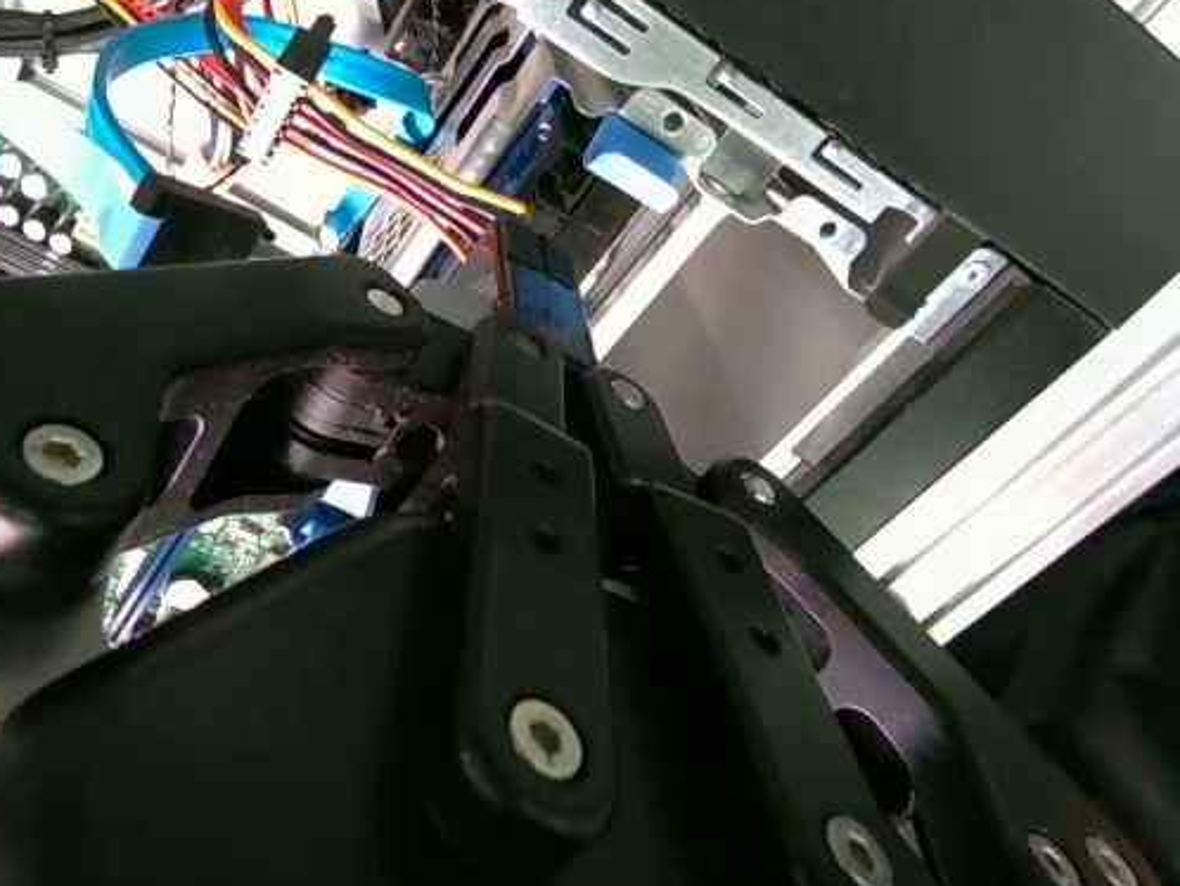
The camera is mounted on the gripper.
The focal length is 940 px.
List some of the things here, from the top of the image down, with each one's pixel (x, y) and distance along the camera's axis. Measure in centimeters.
- blue ribbon cable: [103, 181]; 11.6 cm
- green circuit board: [228, 550]; 39.6 cm

